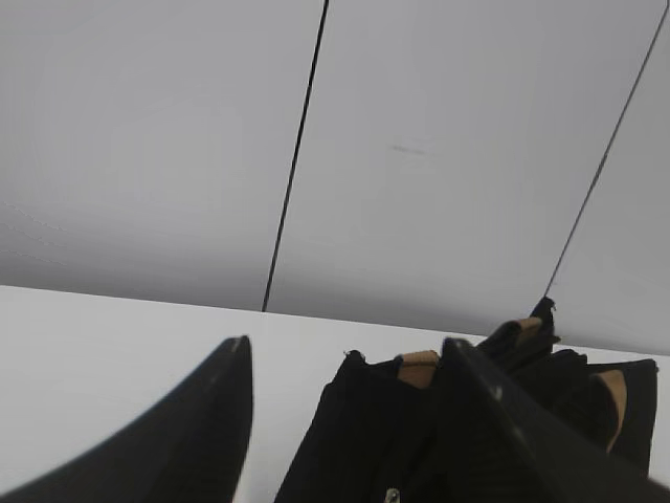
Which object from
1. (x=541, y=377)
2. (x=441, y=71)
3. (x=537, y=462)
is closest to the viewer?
(x=537, y=462)

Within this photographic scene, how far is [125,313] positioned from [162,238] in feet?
0.339

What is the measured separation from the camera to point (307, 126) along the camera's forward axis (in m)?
0.598

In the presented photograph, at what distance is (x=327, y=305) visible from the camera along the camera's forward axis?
2.306 ft

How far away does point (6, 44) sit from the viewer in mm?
537

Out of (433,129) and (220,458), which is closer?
(220,458)

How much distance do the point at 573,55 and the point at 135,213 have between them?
0.545 m

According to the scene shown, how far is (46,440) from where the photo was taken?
0.417m

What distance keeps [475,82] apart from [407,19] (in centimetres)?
10.7

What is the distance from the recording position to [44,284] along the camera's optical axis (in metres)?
0.658

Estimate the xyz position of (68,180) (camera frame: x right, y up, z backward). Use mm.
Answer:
(-315, 65, -604)

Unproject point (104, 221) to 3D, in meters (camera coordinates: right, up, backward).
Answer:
(-0.285, 0.018, -0.629)

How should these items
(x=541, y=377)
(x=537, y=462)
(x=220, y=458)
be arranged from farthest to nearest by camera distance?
(x=541, y=377) > (x=220, y=458) > (x=537, y=462)

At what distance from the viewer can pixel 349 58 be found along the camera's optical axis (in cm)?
57.0

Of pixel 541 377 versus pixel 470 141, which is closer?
pixel 541 377

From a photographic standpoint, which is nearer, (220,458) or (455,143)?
(220,458)

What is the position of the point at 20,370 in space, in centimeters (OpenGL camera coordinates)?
(-29.6, -12.4, -48.2)

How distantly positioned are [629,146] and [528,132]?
0.428ft

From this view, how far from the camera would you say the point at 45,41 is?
1.768 ft

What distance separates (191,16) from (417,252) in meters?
0.385

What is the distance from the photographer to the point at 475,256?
688 mm

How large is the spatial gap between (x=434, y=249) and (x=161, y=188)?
1.159 ft

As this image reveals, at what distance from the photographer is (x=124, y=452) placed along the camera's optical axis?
0.074 m
